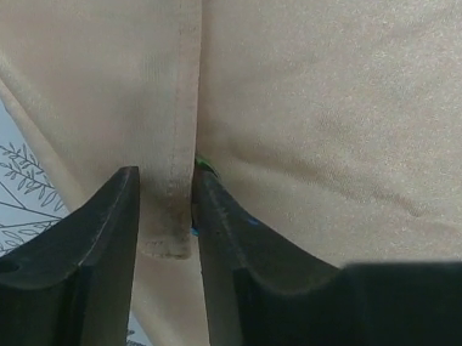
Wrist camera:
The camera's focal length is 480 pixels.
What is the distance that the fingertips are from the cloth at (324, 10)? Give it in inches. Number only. 2.7
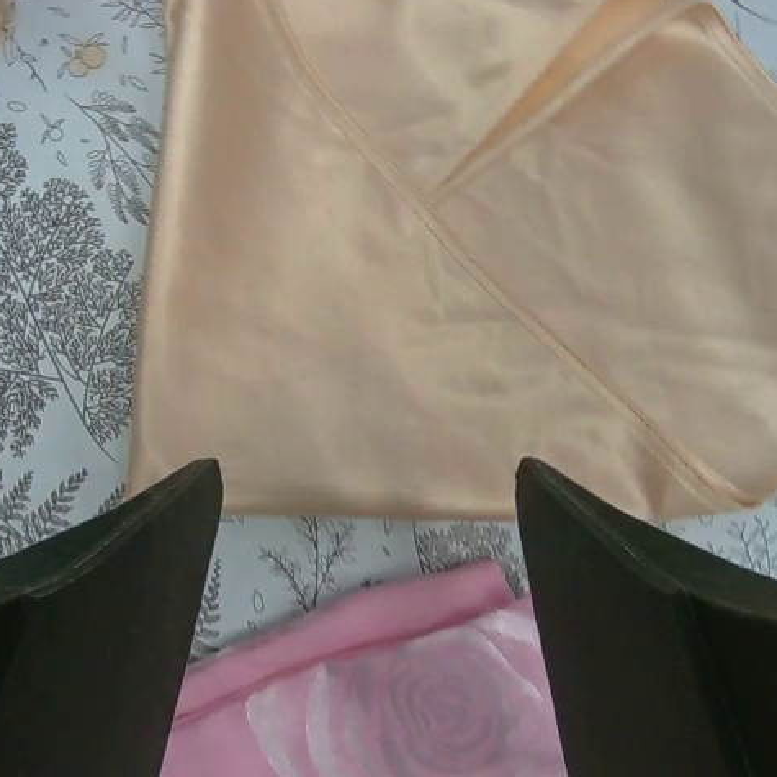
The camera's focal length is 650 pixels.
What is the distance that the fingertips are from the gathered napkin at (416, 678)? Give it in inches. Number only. 4.6
